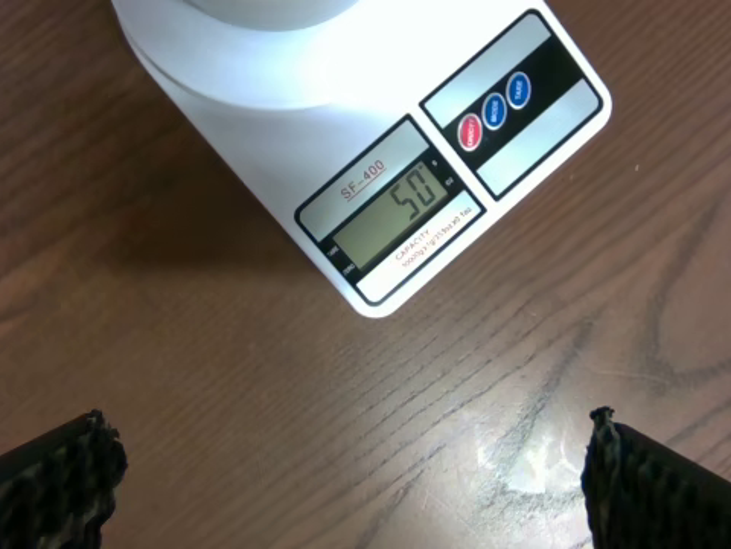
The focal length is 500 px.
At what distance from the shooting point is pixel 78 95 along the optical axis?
230 mm

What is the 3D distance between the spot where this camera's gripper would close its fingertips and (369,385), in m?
0.142

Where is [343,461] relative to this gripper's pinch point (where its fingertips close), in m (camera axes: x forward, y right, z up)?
(0.140, -0.008, -0.055)

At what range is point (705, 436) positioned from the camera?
0.798 ft

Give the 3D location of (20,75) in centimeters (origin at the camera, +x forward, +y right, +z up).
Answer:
(22.9, -16.3, 9.4)

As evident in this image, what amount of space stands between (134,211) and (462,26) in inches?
6.71

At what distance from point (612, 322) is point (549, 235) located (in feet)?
0.173

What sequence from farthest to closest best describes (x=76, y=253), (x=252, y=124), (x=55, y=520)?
(x=76, y=253) > (x=252, y=124) > (x=55, y=520)

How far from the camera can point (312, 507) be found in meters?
0.234

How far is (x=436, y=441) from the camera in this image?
23.7 centimetres

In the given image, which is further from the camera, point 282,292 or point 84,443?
point 282,292

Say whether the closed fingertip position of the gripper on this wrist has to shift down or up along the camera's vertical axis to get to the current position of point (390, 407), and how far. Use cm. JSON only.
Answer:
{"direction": "down", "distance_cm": 3.0}

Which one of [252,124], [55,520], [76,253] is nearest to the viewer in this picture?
[55,520]

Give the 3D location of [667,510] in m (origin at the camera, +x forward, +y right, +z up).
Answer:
(0.076, 0.046, -0.036)

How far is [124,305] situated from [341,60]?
14.9cm

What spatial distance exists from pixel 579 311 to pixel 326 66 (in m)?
0.162

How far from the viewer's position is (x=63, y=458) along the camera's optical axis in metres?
0.079

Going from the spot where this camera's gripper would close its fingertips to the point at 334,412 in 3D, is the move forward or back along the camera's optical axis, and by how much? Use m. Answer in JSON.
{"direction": "forward", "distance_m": 0.139}

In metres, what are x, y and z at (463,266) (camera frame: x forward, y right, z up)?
(0.238, 0.047, 0.004)

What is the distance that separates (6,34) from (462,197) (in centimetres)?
22.7

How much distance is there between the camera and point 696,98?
9.56 inches

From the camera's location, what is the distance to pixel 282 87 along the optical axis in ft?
0.647

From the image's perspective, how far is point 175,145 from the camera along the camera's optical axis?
232 millimetres

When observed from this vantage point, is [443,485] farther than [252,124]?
Yes

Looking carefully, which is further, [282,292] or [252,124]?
[282,292]

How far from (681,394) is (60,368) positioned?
0.982 feet

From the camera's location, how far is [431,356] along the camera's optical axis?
23.7 centimetres
